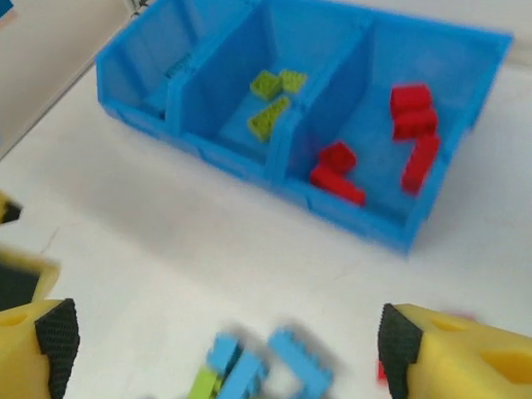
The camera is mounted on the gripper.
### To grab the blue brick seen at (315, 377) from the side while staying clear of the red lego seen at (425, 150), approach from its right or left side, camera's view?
Left.

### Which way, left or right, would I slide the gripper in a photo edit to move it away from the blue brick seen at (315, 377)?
Left.

